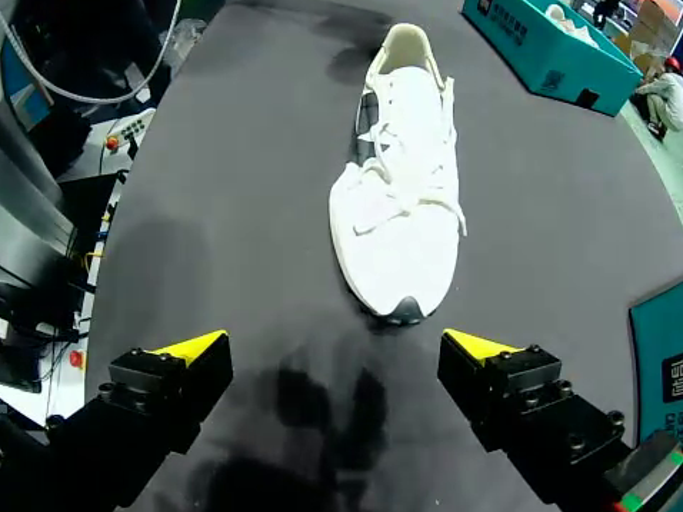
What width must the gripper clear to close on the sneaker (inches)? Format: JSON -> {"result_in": 3.9}
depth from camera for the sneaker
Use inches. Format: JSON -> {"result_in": 8.5}
